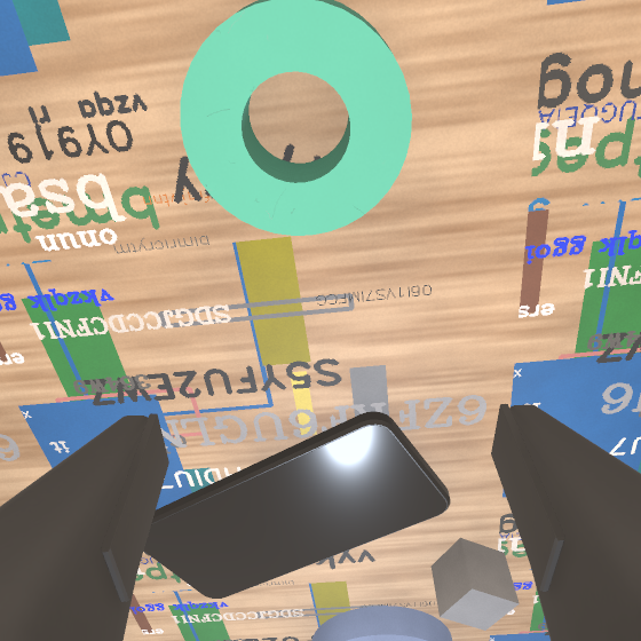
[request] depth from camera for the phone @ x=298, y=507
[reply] Approx. 0.277 metres
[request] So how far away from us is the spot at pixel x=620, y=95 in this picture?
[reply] Approx. 0.178 metres
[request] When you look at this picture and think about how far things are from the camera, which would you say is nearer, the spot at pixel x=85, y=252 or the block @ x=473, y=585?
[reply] The spot at pixel x=85, y=252
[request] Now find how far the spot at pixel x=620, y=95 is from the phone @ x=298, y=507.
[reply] Approx. 0.217 metres
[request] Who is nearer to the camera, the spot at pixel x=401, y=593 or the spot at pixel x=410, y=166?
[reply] The spot at pixel x=410, y=166
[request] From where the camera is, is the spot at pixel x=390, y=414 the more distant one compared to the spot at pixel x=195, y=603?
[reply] Nope
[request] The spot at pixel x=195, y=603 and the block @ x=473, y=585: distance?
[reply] Approx. 0.167 metres
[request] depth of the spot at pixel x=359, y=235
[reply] Approx. 0.205 metres
